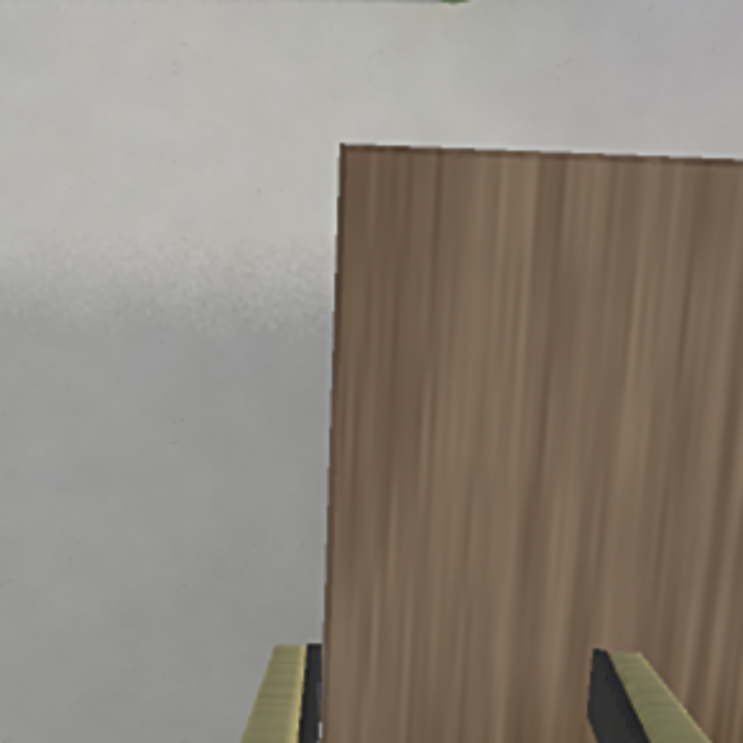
the spot at pixel <506, 718> L/R of the jaws: Right
the spot at pixel <506, 718> distance along gripper axis: 72 millimeters
Up/down (gripper camera) from the gripper axis to the spot at pixel <506, 718>: Down
